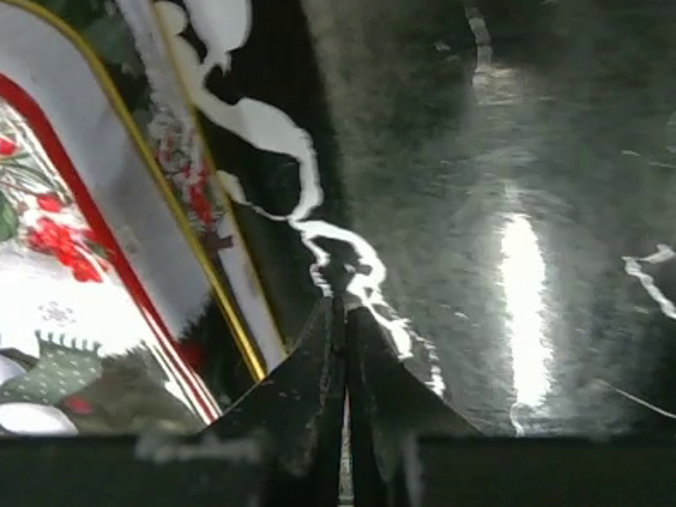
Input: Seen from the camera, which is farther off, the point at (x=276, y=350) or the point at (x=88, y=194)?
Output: It would be the point at (x=276, y=350).
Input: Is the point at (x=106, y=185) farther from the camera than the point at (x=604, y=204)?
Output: no
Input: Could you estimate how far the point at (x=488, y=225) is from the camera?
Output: Around 16.6 cm.
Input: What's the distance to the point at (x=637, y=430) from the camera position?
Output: It's about 21.6 cm away.
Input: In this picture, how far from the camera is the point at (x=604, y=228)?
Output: 16.2 cm, roughly.
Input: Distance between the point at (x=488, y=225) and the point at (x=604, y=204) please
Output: Straight line: 2.8 cm.
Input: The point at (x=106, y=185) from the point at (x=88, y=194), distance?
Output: ~0.3 cm
